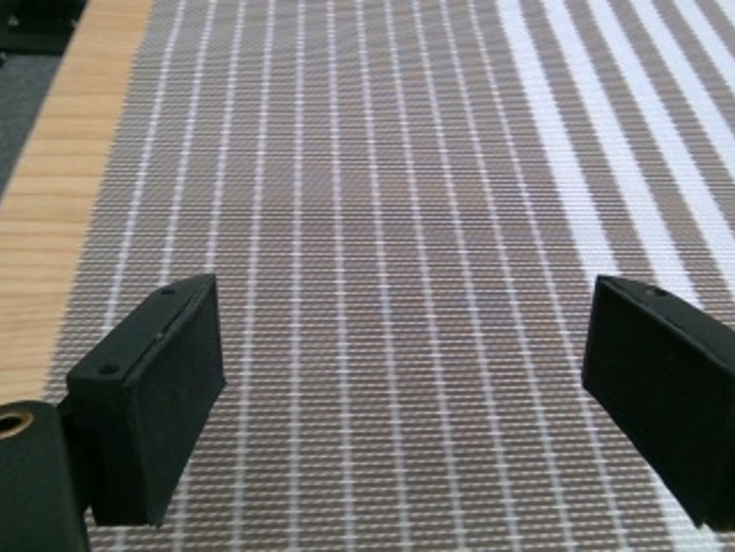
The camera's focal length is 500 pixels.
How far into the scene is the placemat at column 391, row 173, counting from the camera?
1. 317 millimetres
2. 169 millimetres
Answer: 2.
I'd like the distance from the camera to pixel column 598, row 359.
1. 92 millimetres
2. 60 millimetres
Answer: 1.
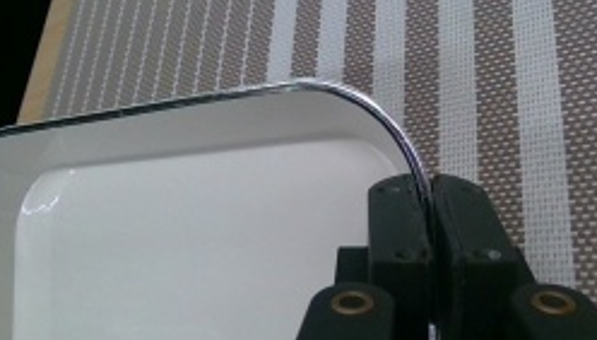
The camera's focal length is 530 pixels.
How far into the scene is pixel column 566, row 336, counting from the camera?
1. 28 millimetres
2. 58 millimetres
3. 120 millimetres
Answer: 2.
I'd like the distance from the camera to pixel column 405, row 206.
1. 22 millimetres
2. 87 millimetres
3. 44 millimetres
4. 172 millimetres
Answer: 2.
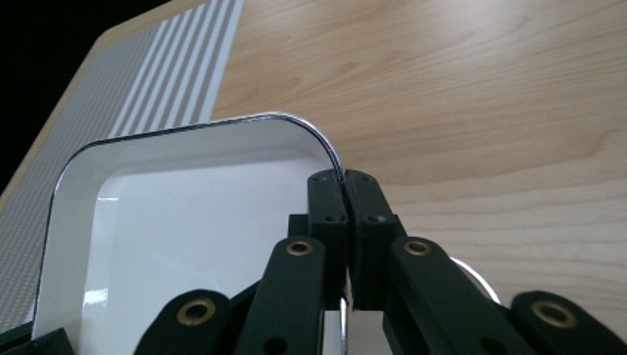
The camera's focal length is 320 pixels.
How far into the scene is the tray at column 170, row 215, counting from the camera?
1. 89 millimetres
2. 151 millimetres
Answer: 2.
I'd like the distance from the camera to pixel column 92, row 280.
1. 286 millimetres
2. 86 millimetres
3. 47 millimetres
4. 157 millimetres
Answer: 4.
